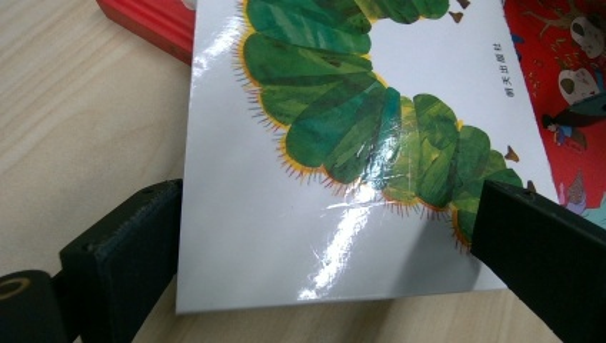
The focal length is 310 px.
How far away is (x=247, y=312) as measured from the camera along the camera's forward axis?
10.0 centimetres

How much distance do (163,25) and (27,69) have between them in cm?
4.8

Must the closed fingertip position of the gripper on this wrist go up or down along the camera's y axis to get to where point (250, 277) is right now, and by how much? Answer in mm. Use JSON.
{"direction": "down", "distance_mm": 19}

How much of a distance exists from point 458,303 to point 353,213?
69mm

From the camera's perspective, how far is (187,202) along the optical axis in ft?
0.254

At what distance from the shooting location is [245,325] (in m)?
0.099

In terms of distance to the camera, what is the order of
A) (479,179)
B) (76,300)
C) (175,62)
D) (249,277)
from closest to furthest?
(76,300)
(249,277)
(479,179)
(175,62)

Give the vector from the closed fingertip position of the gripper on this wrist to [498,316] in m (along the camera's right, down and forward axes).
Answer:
(0.067, 0.051, 0.008)

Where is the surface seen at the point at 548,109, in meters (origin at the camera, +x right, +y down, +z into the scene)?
(0.114, -0.029, 0.142)

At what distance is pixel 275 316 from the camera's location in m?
0.102

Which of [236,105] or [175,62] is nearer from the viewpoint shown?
[236,105]

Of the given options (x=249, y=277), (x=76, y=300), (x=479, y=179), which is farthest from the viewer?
(x=479, y=179)

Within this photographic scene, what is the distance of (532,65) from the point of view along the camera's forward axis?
5.84 inches

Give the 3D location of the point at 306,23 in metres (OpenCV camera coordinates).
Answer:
(0.002, -0.047, 0.098)

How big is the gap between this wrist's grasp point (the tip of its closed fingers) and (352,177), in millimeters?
26

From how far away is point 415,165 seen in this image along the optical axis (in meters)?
0.092

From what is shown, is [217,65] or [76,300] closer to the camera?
[76,300]

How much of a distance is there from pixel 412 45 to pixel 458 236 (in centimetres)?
6.4

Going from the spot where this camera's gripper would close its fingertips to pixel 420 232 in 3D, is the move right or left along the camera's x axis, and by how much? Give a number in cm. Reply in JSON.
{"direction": "right", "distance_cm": 2.3}

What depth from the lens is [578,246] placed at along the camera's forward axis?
0.199 feet

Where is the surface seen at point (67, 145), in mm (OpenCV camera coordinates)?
(-77, -9, 101)

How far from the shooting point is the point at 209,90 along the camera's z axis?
8.6 cm

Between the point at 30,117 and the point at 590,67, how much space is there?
0.813 feet

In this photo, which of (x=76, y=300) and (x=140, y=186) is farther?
(x=140, y=186)

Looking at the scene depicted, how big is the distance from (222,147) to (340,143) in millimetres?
33

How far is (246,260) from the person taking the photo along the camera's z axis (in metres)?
0.076

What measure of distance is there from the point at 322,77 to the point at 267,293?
6.3cm
